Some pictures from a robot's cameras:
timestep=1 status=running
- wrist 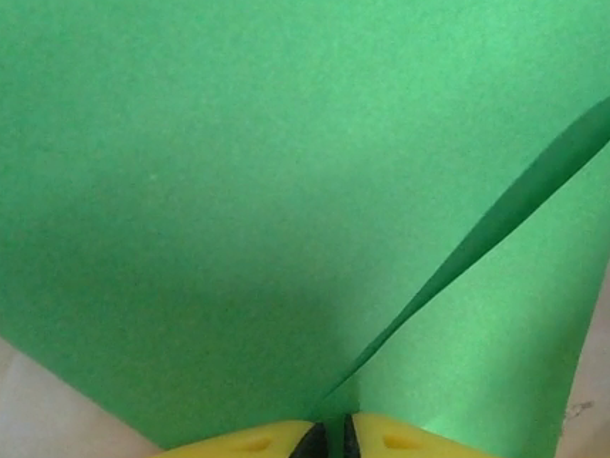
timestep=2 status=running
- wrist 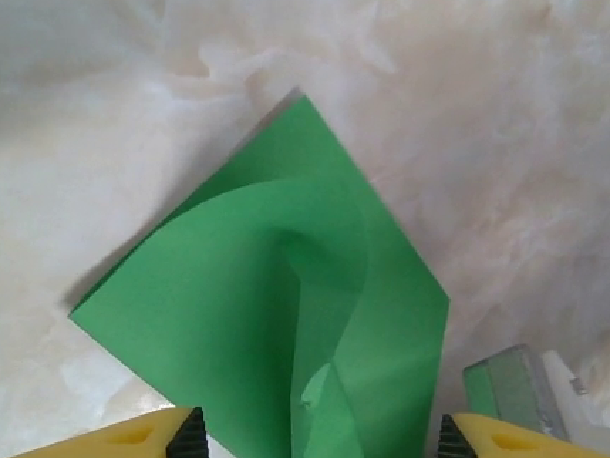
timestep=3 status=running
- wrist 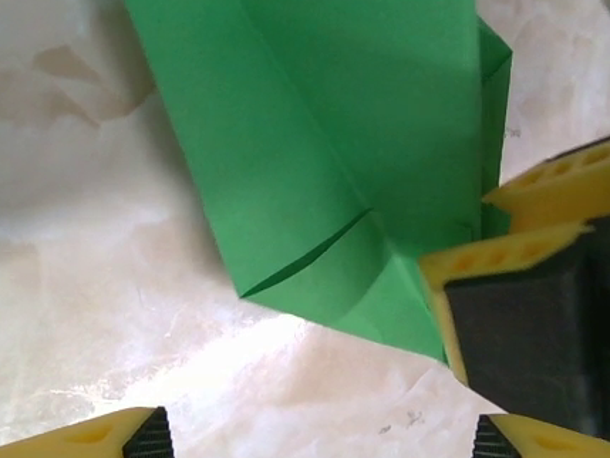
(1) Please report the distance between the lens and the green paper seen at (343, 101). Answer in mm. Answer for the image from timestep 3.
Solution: 160 millimetres
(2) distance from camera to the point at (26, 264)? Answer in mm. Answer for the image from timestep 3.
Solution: 137 millimetres
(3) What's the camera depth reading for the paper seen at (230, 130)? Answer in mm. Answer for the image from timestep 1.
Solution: 71 millimetres
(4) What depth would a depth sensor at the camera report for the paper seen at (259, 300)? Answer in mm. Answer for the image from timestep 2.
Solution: 185 millimetres
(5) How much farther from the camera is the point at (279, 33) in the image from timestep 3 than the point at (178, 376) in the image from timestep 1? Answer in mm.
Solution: 77 millimetres
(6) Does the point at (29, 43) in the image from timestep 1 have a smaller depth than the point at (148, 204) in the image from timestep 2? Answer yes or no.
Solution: yes
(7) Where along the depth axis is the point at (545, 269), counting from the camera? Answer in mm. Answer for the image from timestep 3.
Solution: 122 millimetres
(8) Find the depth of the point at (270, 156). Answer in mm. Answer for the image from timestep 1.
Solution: 74 millimetres
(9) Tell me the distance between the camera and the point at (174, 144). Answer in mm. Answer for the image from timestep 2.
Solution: 167 millimetres
